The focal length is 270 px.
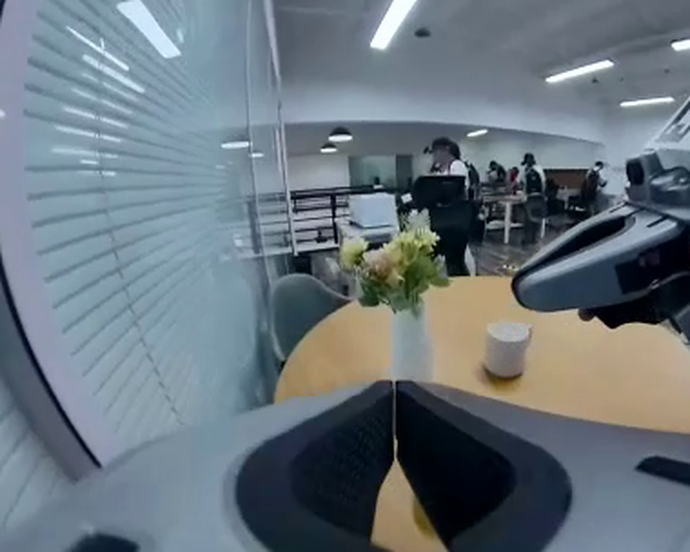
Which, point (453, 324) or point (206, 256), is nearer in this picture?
point (206, 256)

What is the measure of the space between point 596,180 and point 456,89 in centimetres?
421.1

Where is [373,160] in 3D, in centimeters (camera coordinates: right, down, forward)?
(53.4, -236.1, 528.1)

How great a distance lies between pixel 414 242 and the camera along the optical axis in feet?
1.355

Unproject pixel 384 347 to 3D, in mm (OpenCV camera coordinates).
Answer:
(98, 188, 700)

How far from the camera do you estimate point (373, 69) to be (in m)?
3.830

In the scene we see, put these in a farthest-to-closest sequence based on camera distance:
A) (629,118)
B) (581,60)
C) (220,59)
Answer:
1. (629,118)
2. (581,60)
3. (220,59)

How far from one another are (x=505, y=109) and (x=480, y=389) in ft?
18.808

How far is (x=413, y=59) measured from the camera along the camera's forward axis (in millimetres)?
3747

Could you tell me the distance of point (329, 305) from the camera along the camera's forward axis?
1254 millimetres

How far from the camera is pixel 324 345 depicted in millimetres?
744

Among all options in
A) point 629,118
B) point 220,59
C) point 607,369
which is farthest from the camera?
point 629,118

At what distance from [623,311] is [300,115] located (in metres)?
4.886

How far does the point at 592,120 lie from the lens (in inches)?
165.23

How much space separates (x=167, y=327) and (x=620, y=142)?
323.66 inches

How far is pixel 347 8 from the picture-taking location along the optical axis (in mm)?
2810

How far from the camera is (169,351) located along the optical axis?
1.293 feet

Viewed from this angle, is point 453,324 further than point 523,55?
No

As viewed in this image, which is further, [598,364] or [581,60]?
[581,60]

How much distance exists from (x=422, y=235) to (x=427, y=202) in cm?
120.5

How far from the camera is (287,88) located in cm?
390.2

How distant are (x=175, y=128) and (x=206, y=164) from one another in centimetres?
17.8

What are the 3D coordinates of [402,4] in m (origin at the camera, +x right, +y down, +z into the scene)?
(0.442, -2.572, 1.848)
